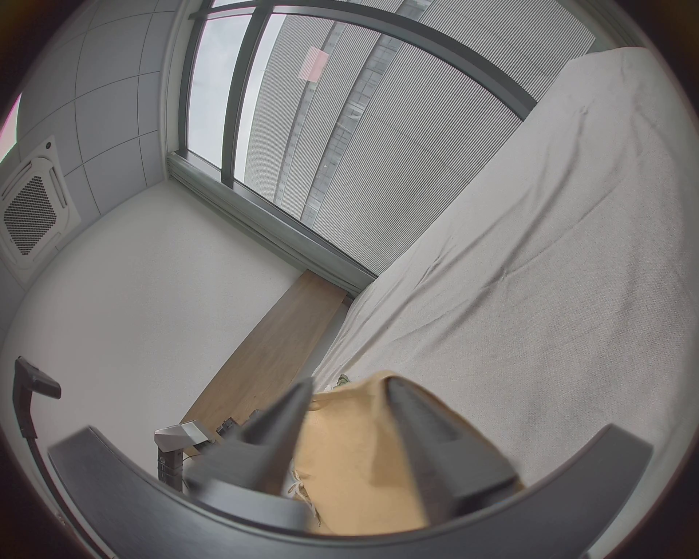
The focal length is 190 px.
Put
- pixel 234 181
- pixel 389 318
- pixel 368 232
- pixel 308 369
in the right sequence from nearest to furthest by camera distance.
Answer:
pixel 389 318 < pixel 308 369 < pixel 368 232 < pixel 234 181

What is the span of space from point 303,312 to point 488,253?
3.922 feet

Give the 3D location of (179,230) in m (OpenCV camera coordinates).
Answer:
(-1.495, -0.445, 1.285)

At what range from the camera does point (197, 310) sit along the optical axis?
105.4 centimetres

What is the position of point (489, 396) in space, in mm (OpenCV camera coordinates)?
(168, 137, 169)

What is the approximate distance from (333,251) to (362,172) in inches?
24.72

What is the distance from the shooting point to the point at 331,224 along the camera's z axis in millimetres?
1388

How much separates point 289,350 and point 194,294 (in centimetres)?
79.3

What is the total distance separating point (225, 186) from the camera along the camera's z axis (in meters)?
1.327

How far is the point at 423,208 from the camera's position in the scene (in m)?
1.035

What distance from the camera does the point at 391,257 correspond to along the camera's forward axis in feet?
4.371

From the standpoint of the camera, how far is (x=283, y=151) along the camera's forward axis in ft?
3.735

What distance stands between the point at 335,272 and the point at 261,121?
4.149 feet

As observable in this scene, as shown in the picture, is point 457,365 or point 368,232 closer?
point 457,365

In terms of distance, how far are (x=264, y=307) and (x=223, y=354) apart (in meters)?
0.435

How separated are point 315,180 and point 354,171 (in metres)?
0.302

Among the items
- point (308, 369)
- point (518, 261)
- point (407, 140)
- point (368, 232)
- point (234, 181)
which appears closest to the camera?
point (518, 261)

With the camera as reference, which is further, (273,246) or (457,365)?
(273,246)

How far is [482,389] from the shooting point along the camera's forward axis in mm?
185

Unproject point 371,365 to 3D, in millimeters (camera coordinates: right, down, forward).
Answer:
(65, 246, 521)

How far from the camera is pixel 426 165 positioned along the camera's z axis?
0.883m

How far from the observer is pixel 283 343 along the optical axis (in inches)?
44.85
